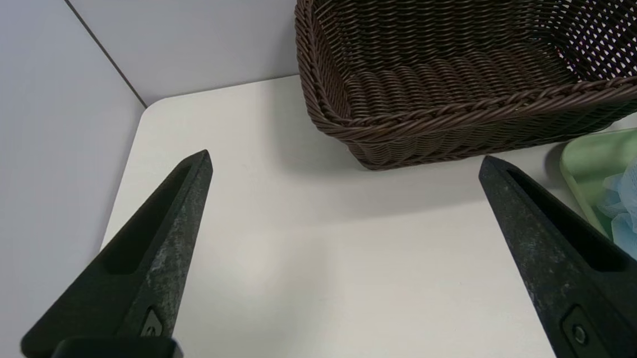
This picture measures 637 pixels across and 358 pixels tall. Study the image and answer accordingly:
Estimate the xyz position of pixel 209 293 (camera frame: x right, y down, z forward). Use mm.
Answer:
(-92, 97, 305)

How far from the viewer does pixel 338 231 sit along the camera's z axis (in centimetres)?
31.8

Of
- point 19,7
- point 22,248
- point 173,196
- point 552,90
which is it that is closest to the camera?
point 173,196

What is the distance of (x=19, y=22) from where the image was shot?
29.8 cm

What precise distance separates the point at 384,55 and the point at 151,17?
255 mm

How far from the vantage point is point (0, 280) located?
252 millimetres

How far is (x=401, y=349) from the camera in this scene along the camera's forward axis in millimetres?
259

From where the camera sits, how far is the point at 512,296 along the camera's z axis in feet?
0.874

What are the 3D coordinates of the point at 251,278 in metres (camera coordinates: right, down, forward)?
(-0.057, 0.084, 0.307)

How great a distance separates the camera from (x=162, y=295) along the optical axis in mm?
78

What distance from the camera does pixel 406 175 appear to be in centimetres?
34.0

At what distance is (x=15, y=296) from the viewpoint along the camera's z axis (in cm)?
26.1

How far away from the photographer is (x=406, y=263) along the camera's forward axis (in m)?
0.293

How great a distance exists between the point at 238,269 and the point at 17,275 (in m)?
0.162

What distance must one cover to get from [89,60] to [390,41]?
1.066 feet

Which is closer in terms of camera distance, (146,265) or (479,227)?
(146,265)

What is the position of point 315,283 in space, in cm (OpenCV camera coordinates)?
(-0.2, 8.5, 29.6)

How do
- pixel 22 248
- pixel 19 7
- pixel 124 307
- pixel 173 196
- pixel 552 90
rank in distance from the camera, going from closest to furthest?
1. pixel 124 307
2. pixel 173 196
3. pixel 552 90
4. pixel 22 248
5. pixel 19 7

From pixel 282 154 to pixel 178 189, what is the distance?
284mm

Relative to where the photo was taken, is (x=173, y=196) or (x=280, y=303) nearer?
(x=173, y=196)

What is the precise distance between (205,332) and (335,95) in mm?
232

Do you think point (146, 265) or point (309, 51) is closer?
point (146, 265)

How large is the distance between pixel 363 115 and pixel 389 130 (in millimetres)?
132
